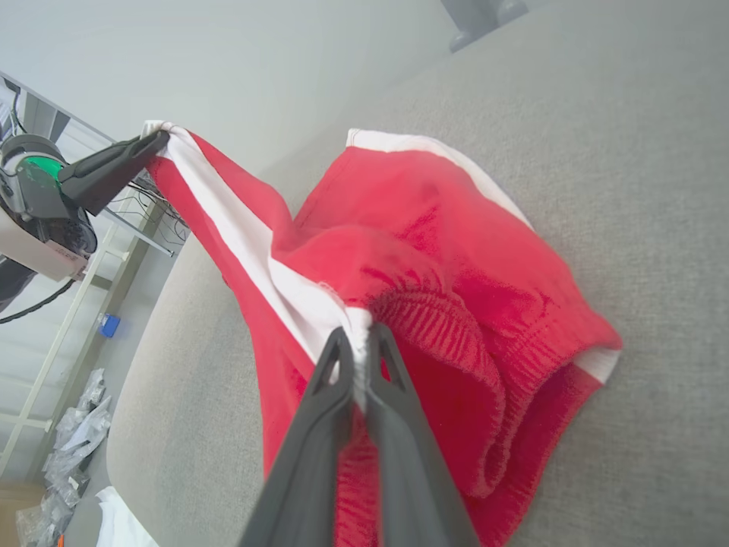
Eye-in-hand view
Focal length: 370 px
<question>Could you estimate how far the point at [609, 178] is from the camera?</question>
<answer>Around 19.5 cm.</answer>
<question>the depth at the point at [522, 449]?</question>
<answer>Around 15.2 cm.</answer>
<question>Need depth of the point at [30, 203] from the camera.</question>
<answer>Around 24.8 cm.</answer>
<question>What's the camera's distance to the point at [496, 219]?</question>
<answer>Around 20.7 cm.</answer>
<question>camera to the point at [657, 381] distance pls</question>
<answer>Around 13.5 cm.</answer>
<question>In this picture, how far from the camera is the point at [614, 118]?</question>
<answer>Around 21.4 cm.</answer>
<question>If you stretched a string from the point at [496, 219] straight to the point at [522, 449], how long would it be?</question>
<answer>Around 11.6 cm.</answer>
